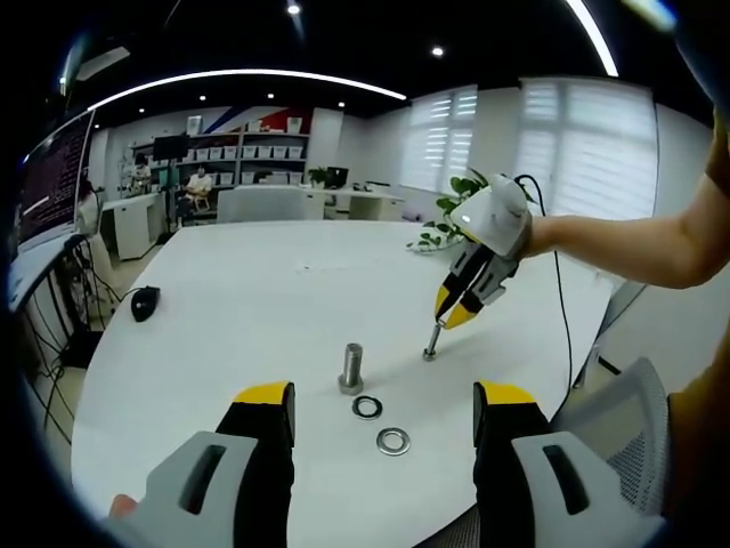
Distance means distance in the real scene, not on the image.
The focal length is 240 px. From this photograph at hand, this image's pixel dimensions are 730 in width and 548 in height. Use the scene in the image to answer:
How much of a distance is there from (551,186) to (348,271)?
2.47 m

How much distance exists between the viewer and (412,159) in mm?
3971

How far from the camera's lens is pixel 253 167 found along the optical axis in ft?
14.30

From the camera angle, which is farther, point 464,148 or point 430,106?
point 430,106

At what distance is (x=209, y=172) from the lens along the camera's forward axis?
3891 millimetres

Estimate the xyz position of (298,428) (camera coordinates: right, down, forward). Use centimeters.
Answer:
(-8.6, 16.1, 21.2)

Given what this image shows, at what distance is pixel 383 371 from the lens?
318 millimetres

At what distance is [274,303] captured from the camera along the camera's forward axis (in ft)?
1.42

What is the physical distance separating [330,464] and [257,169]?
561.0 cm

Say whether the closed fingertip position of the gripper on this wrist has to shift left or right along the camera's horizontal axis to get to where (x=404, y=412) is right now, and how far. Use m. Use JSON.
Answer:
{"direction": "right", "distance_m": 0.028}

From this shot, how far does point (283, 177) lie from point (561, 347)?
5373mm

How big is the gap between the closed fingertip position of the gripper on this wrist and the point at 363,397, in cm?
17.8

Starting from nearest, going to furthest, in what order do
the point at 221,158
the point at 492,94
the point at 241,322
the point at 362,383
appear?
the point at 362,383, the point at 241,322, the point at 492,94, the point at 221,158

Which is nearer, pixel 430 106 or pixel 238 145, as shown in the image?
pixel 430 106

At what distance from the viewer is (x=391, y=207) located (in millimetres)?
3495

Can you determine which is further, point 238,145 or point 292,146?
point 292,146

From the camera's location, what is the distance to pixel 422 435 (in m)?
0.23

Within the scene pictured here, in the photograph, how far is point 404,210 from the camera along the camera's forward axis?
4.10 m

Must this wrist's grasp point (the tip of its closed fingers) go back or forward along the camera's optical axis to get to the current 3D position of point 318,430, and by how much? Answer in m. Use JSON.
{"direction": "forward", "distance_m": 0.099}

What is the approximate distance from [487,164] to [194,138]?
5.76 metres

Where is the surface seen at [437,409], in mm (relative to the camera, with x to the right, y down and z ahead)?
(75, 164, 264)

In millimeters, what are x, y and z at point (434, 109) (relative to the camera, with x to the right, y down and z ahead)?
(969, -2947, 3335)

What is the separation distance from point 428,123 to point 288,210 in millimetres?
3625

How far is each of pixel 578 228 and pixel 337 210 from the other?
4.36 meters

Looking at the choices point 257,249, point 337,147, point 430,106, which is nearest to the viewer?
point 257,249

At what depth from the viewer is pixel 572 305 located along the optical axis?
2.113ft

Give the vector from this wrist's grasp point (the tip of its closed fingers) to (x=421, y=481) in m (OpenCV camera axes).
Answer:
(0.039, 0.141, 0.056)
